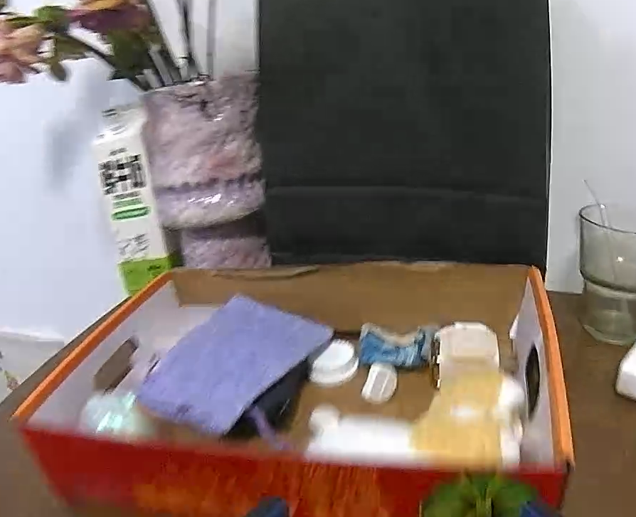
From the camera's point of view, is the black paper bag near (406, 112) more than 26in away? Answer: No
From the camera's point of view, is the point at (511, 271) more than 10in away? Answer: Yes
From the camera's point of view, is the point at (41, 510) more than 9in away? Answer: Yes
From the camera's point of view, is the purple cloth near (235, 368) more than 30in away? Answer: No
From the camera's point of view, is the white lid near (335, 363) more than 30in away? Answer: No
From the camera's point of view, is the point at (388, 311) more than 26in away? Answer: No
